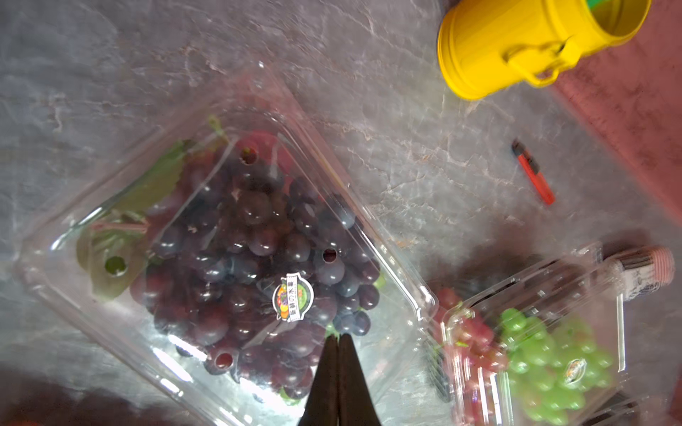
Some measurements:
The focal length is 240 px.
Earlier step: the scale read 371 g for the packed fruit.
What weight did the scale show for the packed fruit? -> The scale showed 371 g.
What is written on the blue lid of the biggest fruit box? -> The lid isn't blue; it's clear.
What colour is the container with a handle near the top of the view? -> Yellow
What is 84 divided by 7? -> 12
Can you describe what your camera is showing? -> Clear plastic boxes of fruit sit on a grey marbled surface, along with a yellow container with a handle and a small red and black object.
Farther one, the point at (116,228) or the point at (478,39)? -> The point at (478,39).
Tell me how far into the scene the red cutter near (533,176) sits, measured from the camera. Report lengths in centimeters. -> ~30.0 cm.
